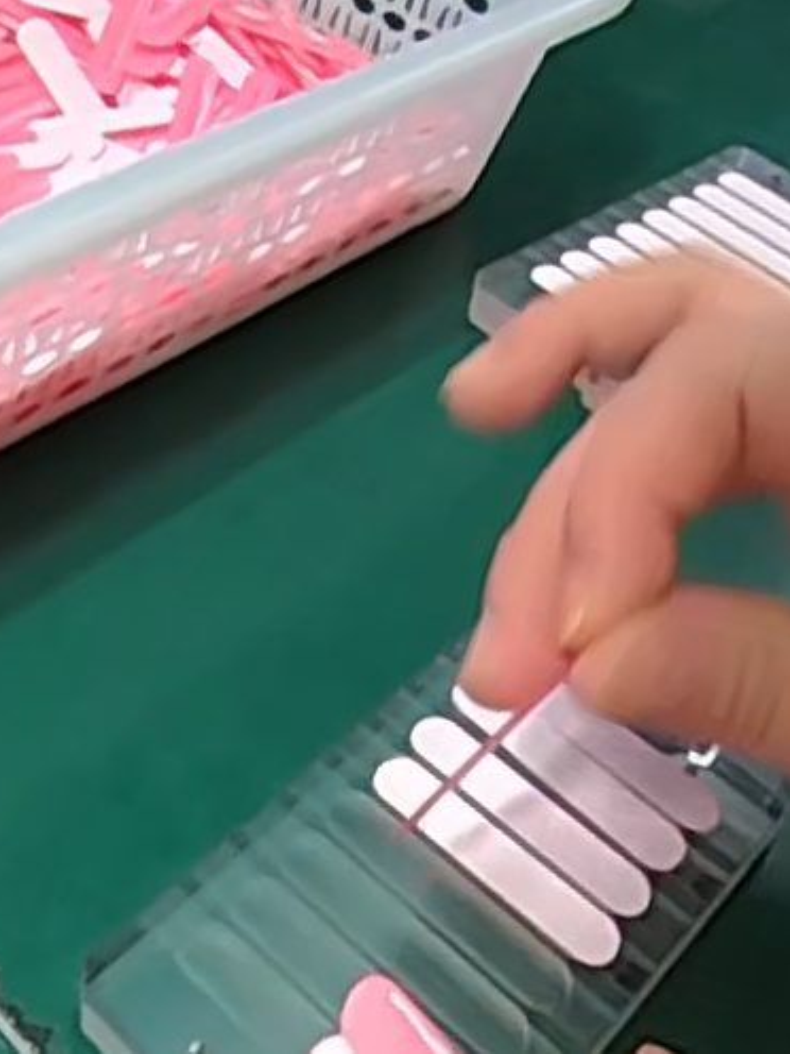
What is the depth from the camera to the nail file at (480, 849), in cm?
25.2
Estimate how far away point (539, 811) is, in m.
0.258
